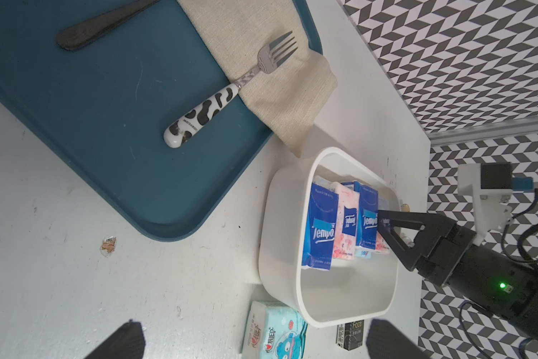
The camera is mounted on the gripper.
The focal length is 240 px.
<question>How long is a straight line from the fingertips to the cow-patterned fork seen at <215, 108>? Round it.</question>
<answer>16 cm</answer>
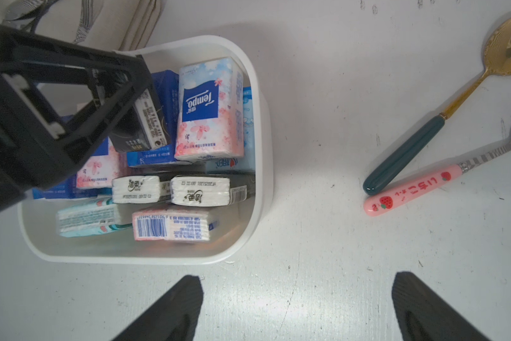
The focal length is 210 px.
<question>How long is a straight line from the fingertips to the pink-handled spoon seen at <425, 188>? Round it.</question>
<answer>15 cm</answer>
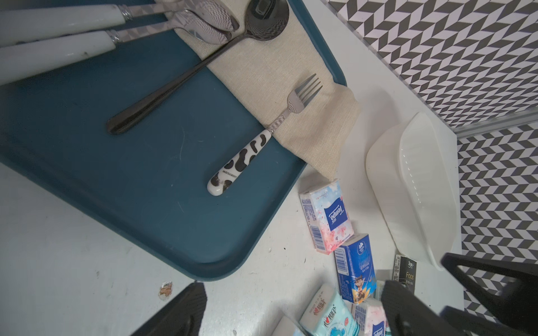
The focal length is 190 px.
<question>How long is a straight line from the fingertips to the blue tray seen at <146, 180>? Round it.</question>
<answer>13 cm</answer>
